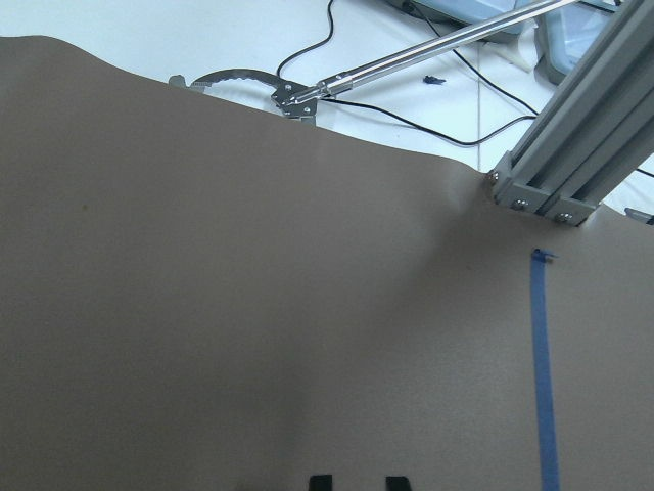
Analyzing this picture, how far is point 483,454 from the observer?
239 millimetres

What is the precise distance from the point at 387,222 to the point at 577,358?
13.9cm

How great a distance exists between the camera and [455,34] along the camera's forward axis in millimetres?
553

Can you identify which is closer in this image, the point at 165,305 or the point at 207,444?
the point at 207,444

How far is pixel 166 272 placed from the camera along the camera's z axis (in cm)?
25.9

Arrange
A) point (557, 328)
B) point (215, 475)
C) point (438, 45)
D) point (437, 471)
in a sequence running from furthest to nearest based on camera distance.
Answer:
point (438, 45) → point (557, 328) → point (437, 471) → point (215, 475)

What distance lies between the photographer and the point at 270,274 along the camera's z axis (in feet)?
0.888

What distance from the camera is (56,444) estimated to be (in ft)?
0.670

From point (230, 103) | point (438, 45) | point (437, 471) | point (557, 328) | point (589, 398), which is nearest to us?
point (437, 471)

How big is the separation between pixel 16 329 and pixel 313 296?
14.7 cm

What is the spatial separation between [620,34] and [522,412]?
7.93 inches

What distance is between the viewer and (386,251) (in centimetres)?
29.6

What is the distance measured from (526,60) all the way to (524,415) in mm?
543

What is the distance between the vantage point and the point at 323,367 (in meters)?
0.247

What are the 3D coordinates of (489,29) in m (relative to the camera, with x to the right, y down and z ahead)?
(0.195, -0.263, 0.569)

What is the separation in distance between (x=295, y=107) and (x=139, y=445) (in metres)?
0.351

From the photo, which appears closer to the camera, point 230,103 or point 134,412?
point 134,412

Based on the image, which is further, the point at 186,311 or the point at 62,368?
the point at 186,311

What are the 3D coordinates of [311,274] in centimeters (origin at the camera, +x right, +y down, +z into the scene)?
(-1.0, 1.5, 27.6)

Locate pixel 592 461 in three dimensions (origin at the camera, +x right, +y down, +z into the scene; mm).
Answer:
(139, 112, 249)

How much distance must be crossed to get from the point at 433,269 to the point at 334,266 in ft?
0.207

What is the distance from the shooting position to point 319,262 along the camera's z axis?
0.282 metres

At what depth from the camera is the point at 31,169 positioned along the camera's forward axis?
0.905 feet
